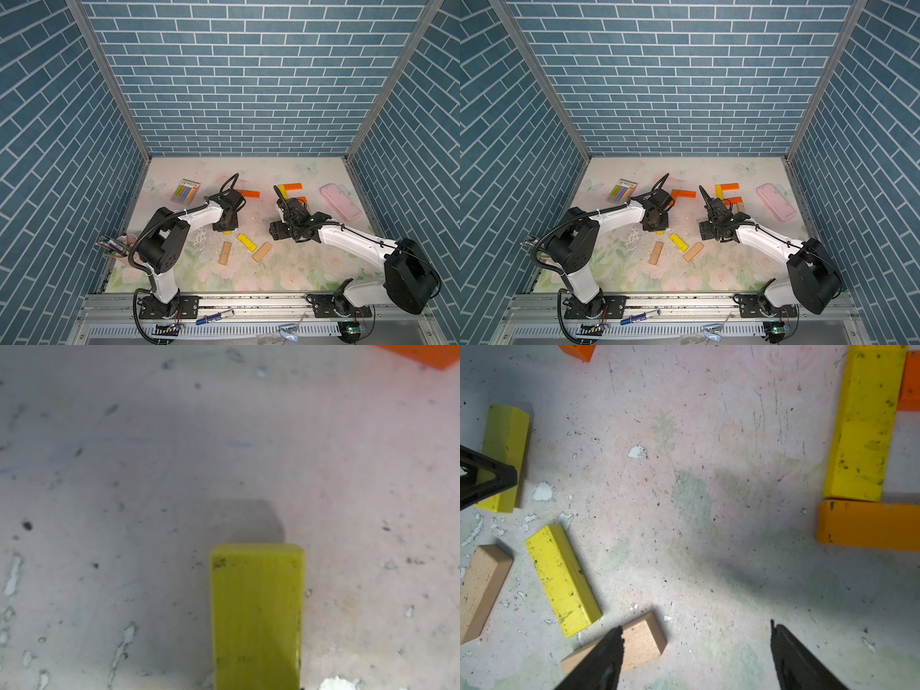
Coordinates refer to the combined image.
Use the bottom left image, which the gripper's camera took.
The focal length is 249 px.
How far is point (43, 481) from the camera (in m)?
0.083
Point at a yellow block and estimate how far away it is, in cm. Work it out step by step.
Location: (256, 618)
Edges: (213, 653), (301, 653)
Size in pixels = 301 - 213 = 88 px
Physical size: about 2.6 cm
Depth = focal length * physical size / size in pixels = 249 * 2.6 / 88 = 7.4 cm
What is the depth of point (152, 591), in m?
0.093
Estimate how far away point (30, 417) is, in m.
0.079
